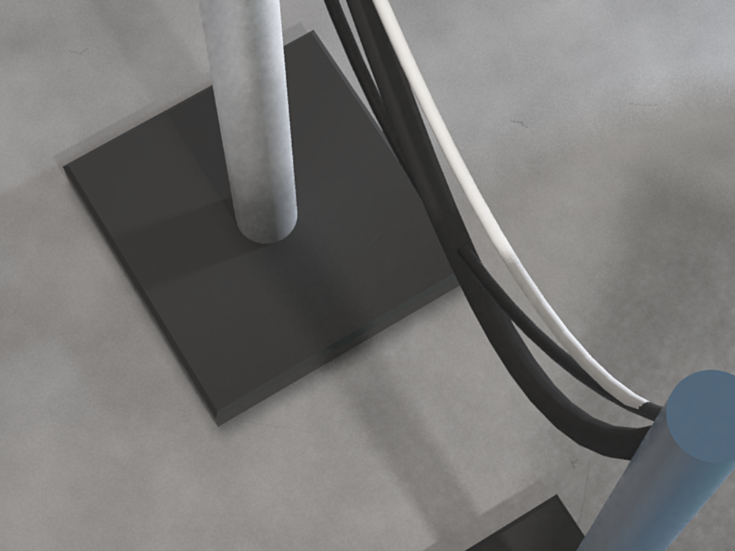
**Need to know the nearer one: pixel (249, 114) or pixel (301, 286).**
The closer one is pixel (249, 114).

**Say whether pixel (626, 367) is located less than 1.1 metres from the camera that shot this. Yes or no?**
Yes

**What's the z-distance of pixel (360, 299) from the camera (metres)?**
Around 0.690 metres.

**What depth would a depth sensor at the camera report for pixel (612, 85) (metres)?**
Estimated at 0.738 metres.

**How far is pixel (117, 172) from me, looking through this camera (metres)?**
I'd estimate 0.707 metres.

**Please estimate how far pixel (117, 172) lies from pixel (360, 299). (Unit: metres)**
Roughly 0.110 metres in a straight line.

